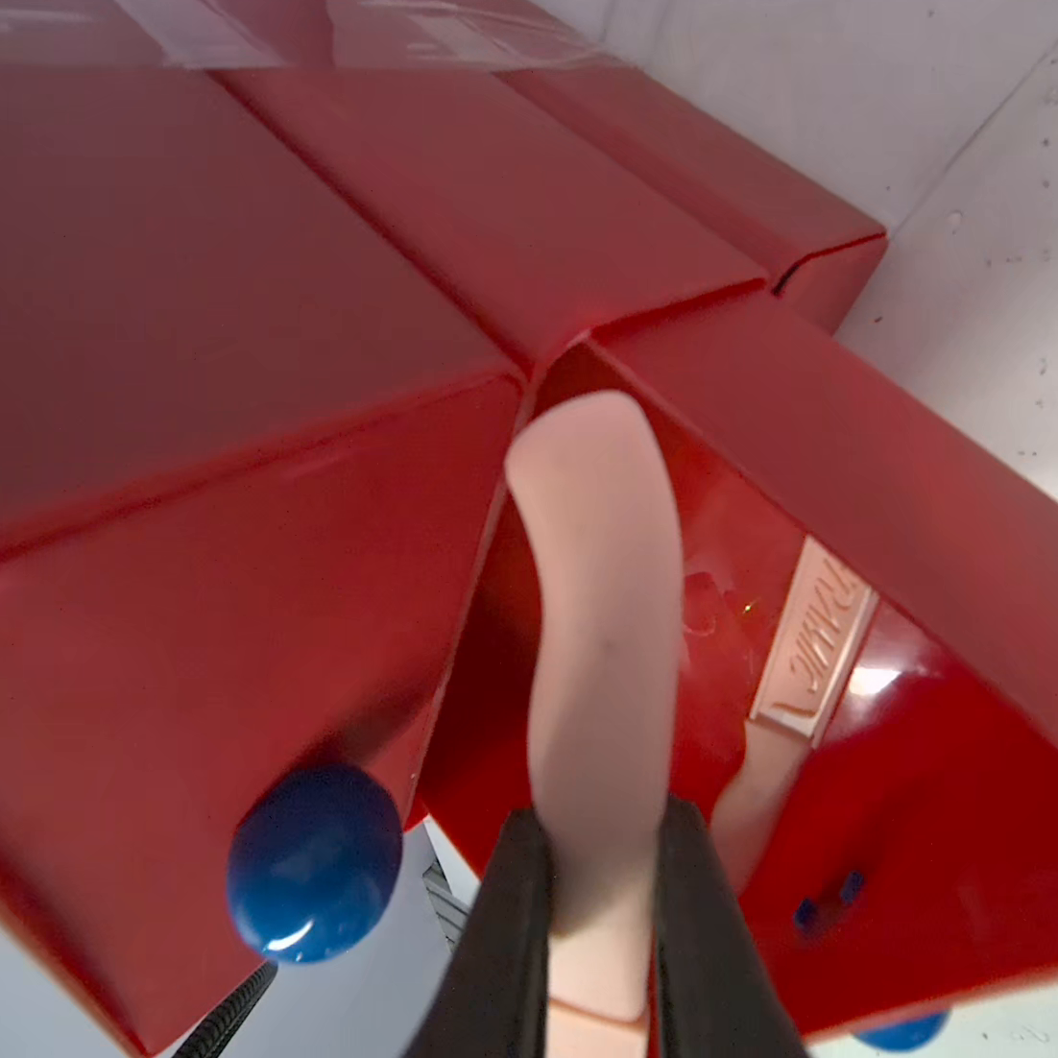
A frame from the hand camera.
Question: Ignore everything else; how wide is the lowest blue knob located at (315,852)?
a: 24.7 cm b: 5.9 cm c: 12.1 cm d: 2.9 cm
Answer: d

